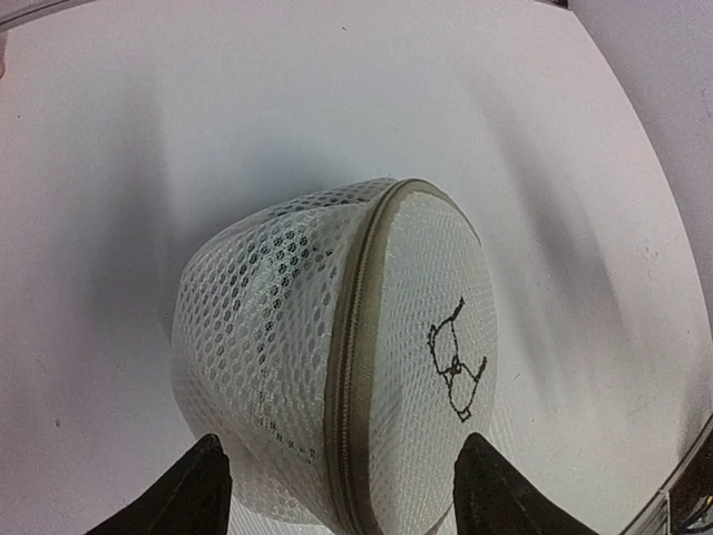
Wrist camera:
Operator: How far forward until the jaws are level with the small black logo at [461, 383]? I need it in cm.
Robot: The fingertips would draw level with the small black logo at [461, 383] after a forward move of 6.1 cm.
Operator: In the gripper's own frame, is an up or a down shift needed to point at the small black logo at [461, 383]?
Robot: For pointing at the small black logo at [461, 383], the required vertical shift in the gripper frame is down.
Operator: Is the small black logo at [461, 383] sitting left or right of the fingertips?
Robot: The side of the gripper that the small black logo at [461, 383] is on is the right.
